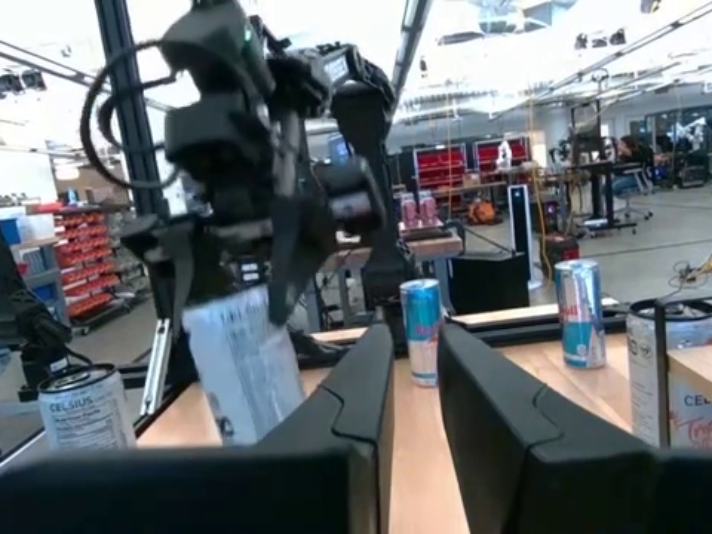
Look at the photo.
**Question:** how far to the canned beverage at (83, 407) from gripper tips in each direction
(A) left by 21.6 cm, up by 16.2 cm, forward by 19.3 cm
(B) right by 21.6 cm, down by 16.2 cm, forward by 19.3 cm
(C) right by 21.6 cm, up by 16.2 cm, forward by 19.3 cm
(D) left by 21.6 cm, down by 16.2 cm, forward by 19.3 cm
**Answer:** (D)

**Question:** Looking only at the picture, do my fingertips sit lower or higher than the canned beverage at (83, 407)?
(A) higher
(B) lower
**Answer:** (A)

